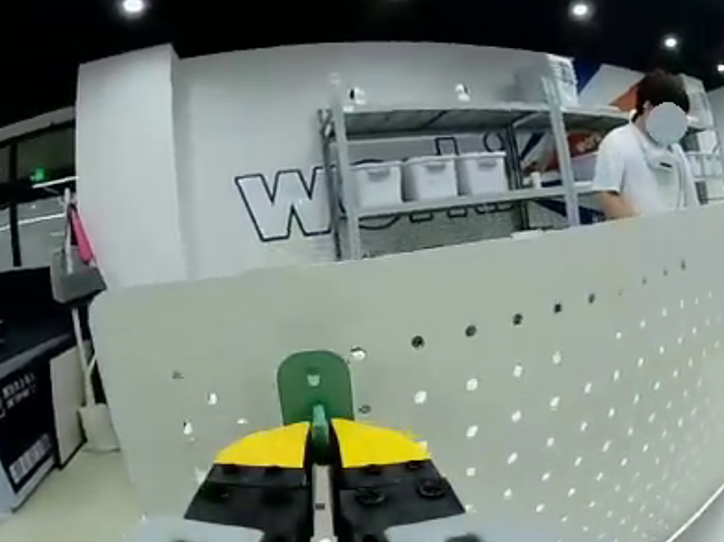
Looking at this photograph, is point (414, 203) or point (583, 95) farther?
point (583, 95)

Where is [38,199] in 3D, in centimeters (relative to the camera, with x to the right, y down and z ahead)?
(-273.7, -56.2, 245.4)

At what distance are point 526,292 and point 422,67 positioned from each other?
2969mm

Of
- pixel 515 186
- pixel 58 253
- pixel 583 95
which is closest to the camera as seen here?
pixel 58 253

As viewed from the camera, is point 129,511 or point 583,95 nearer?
point 129,511

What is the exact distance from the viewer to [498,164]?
7.214 ft

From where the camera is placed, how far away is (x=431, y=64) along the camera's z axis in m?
2.697

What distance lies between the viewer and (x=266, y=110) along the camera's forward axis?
2.451m

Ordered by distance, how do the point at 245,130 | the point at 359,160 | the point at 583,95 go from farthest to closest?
1. the point at 583,95
2. the point at 359,160
3. the point at 245,130

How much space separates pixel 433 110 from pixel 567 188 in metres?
1.001

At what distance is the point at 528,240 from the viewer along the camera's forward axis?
0.174 m

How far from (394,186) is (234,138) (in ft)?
3.790

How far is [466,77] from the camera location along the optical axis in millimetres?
2761

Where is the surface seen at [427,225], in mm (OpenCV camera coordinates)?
(461, -310, 2694)

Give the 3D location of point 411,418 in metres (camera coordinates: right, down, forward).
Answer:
(0.023, 0.067, 0.168)

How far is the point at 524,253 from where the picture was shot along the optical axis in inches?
6.85

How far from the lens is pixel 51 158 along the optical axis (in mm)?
2500

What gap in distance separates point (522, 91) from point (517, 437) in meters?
3.129

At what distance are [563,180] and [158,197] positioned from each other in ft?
8.335

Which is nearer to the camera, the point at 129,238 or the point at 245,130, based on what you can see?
the point at 129,238

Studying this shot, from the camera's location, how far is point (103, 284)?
191.6cm

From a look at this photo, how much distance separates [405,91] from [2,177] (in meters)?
3.659

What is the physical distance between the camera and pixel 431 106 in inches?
83.33
